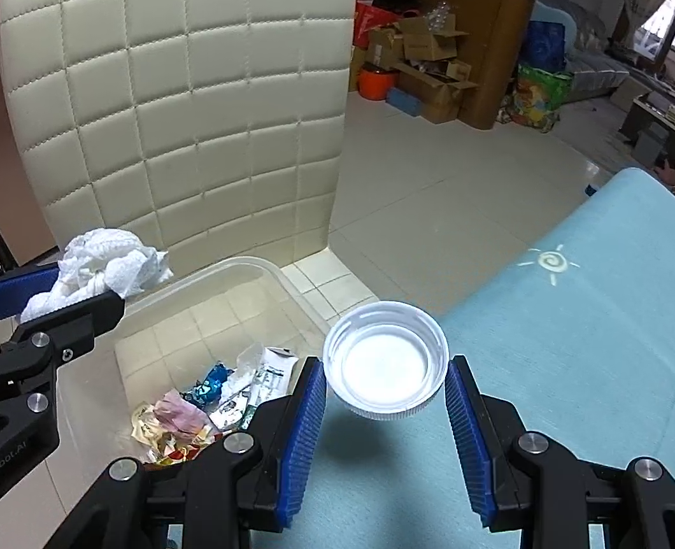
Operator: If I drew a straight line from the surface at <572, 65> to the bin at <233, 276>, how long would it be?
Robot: Just about 312.8 cm.
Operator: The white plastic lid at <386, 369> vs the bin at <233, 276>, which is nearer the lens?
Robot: The white plastic lid is in front.
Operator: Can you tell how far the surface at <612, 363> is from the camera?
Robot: Approximately 19.2 cm.
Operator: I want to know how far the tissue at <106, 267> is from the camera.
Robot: 14.3 cm or so.
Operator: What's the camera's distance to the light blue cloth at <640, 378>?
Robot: Roughly 18.5 cm.
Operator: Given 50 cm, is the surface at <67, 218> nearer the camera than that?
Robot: yes
